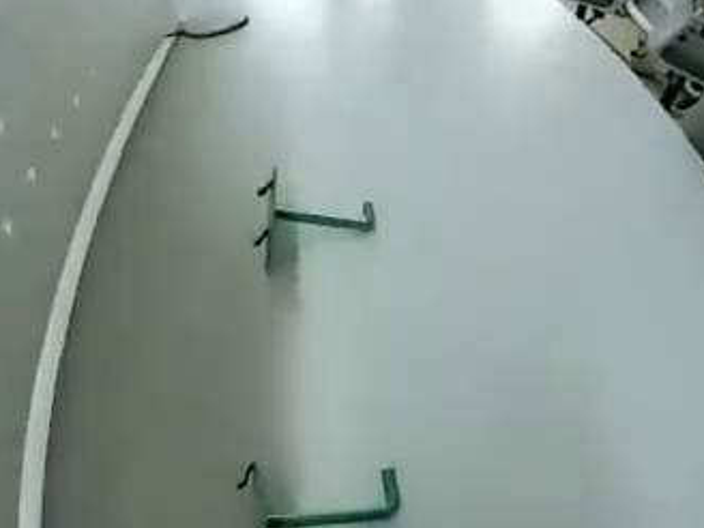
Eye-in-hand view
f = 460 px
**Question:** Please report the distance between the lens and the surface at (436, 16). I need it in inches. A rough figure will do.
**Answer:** 13 in

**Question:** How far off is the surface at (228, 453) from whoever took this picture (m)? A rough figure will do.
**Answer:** 0.13 m

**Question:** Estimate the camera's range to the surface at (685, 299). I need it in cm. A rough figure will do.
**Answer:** 16 cm

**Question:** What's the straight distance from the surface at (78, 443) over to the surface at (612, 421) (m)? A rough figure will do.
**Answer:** 0.19 m

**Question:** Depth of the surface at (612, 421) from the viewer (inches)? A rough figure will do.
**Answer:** 5 in

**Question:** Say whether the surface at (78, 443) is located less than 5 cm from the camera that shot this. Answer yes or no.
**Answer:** no

